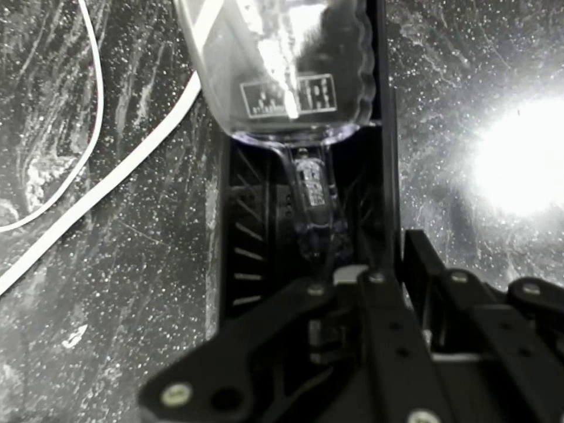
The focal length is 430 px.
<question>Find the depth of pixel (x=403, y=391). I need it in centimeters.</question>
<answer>7.4 centimeters</answer>
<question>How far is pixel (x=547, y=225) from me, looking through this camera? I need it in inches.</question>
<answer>10.0 inches</answer>
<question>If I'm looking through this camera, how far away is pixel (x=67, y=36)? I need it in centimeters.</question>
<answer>34.3 centimeters</answer>
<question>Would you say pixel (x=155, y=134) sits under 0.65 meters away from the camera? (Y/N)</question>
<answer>Y</answer>
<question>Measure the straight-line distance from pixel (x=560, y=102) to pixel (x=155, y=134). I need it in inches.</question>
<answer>10.6 inches</answer>
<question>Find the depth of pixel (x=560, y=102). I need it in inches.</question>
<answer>9.9 inches</answer>
